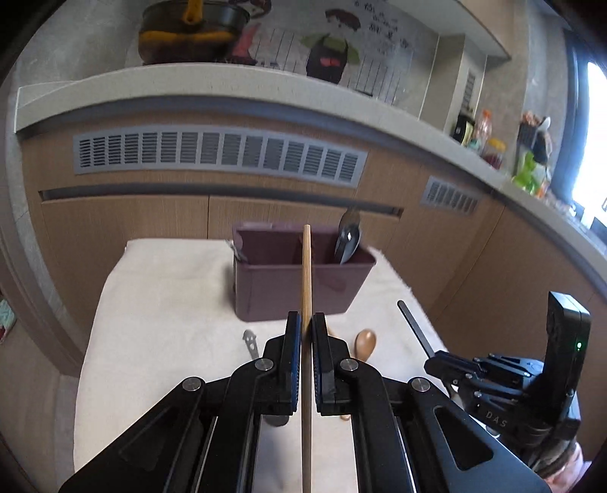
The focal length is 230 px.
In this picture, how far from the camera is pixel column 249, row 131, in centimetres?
34.2 centimetres

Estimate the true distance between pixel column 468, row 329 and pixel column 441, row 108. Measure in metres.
0.969 metres

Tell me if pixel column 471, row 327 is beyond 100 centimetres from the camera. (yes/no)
No

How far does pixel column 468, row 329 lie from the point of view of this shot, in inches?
27.2 inches

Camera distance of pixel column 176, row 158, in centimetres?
33.1 centimetres

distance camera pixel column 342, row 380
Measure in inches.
2.8 inches

